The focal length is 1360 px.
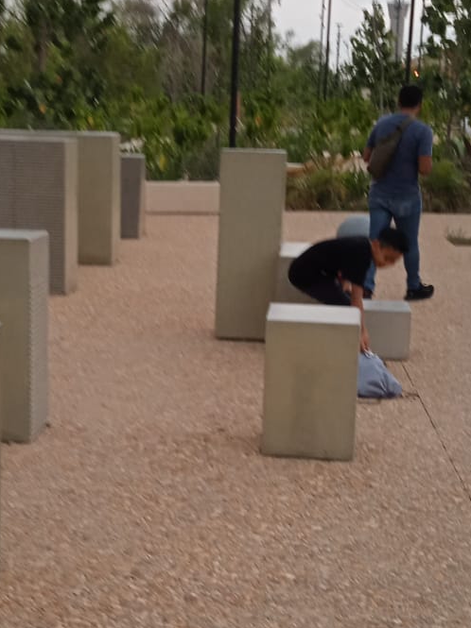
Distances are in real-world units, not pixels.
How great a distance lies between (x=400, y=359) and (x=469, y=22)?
467 inches

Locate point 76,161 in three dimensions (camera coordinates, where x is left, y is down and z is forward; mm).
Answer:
(1541, -1481, 13121)

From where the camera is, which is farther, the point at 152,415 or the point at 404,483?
the point at 152,415

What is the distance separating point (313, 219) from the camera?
18586 millimetres

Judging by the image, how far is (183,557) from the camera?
16.8 feet

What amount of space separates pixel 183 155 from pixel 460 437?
15.2 metres

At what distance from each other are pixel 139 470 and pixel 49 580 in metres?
1.53

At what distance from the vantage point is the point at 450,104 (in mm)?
21364

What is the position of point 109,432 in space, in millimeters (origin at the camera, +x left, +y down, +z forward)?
(650, 608, 6988)

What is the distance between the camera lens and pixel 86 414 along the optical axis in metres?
7.38

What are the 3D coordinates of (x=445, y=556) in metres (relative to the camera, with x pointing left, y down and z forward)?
(-0.80, 0.93, 5.25)

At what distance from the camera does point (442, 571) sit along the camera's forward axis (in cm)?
508

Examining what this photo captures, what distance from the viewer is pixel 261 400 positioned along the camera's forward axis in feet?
25.7

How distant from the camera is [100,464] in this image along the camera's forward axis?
6.37m

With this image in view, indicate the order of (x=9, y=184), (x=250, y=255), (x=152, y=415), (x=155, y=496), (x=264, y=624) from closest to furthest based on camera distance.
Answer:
(x=264, y=624) < (x=155, y=496) < (x=152, y=415) < (x=250, y=255) < (x=9, y=184)

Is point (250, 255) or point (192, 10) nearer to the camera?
point (250, 255)

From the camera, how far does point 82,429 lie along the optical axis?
277 inches

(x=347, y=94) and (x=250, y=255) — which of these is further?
(x=347, y=94)

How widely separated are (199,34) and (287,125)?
19.9 meters

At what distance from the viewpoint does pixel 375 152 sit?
35.7 feet

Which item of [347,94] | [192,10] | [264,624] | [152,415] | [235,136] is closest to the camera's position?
[264,624]

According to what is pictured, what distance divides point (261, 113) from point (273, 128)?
355mm

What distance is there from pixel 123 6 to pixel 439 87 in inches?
851
